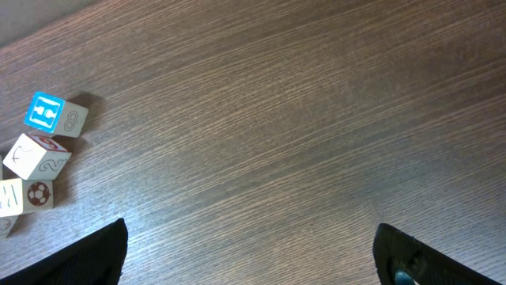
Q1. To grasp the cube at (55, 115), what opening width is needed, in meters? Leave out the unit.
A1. 0.029

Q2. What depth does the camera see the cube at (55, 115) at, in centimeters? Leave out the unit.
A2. 21.6

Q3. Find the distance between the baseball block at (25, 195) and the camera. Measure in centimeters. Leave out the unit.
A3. 21.2

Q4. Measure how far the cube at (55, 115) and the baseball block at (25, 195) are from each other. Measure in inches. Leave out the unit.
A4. 2.8

